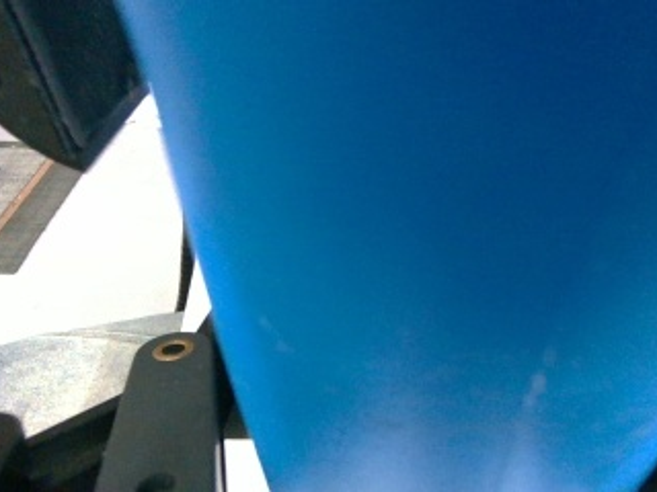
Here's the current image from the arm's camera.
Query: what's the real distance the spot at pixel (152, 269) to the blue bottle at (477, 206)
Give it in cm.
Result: Roughly 126.4 centimetres.
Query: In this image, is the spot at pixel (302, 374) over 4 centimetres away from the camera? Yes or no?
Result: Yes.
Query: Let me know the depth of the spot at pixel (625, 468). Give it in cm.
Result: That's 6.5 centimetres.
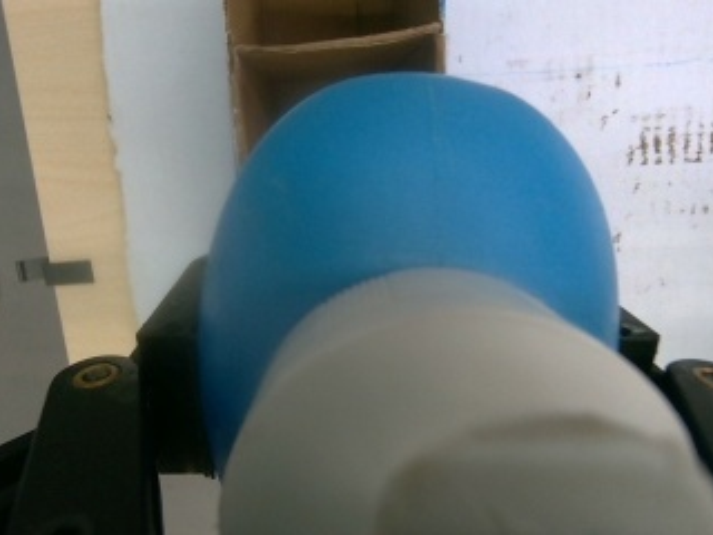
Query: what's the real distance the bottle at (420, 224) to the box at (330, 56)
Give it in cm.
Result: Roughly 19.6 centimetres.
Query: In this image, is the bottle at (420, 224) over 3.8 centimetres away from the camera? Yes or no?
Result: Yes.
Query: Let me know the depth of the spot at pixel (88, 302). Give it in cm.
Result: That's 42.9 centimetres.
